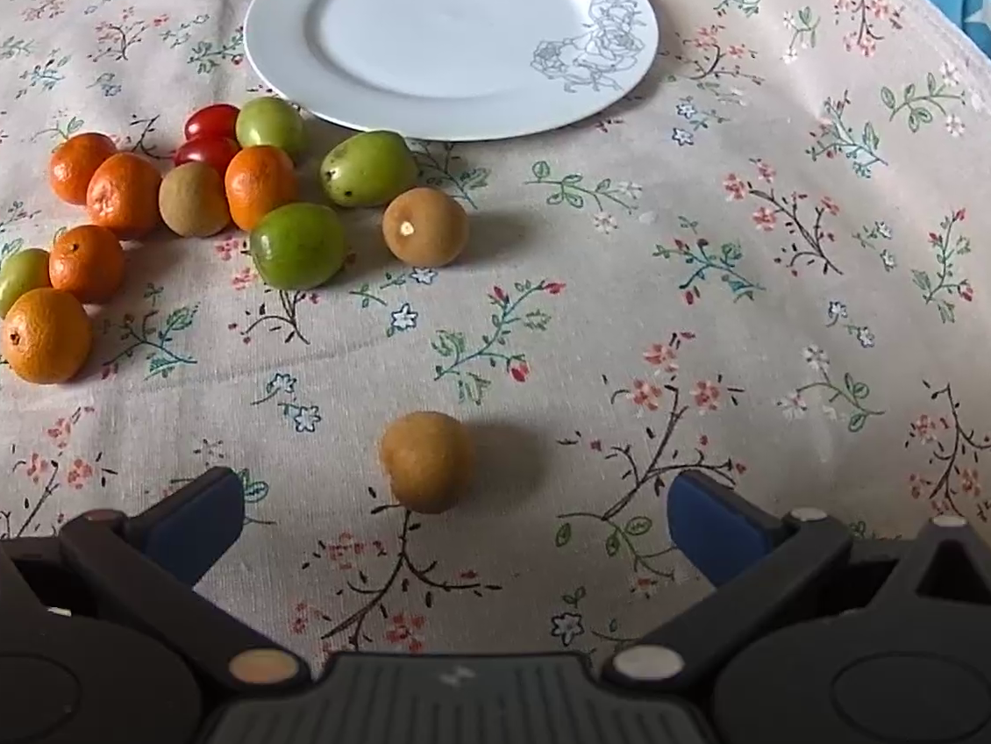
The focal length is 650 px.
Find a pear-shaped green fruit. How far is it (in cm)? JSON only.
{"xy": [368, 168], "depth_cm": 22.6}
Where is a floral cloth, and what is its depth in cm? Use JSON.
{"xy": [822, 267], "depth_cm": 22.7}
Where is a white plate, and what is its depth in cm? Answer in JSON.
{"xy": [446, 29], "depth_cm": 30.0}
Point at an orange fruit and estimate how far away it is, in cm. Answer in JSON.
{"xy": [47, 334], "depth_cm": 18.5}
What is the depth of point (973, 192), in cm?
20.4
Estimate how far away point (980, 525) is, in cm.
16.8
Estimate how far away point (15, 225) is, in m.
0.239
